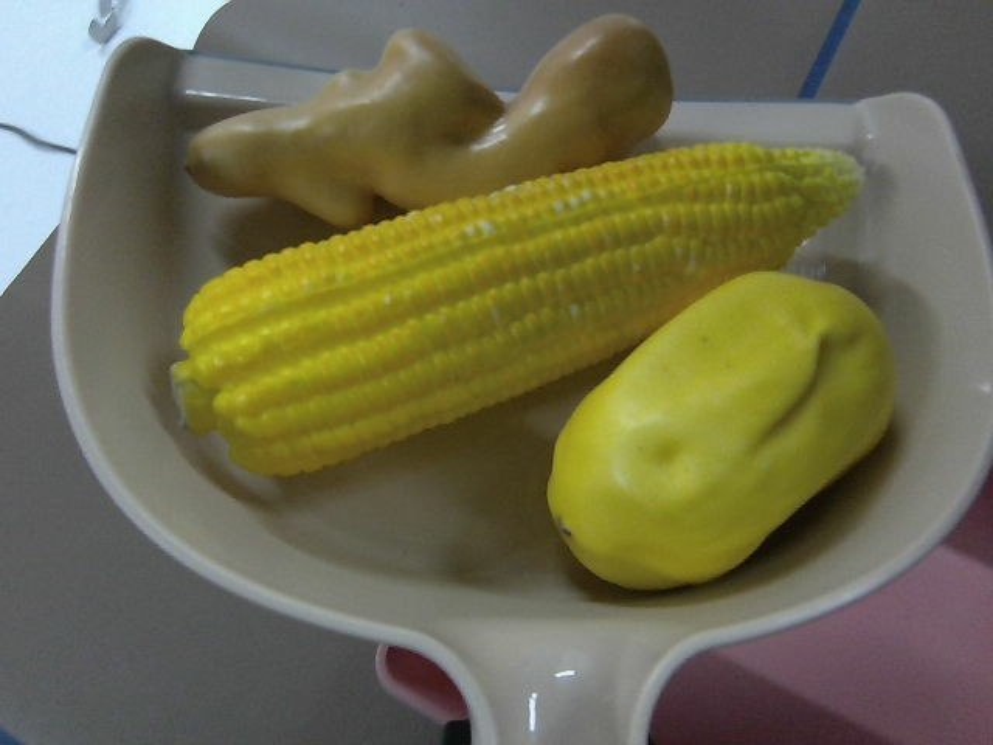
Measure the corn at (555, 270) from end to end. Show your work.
Physical size ≈ 19.1 cm
Endpoints: (181, 401), (856, 166)
Size in pixels = √((856 − 181)² + (401 − 166)²) = 715 px
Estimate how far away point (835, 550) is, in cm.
16.3
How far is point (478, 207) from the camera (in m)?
0.169
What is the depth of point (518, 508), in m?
0.195
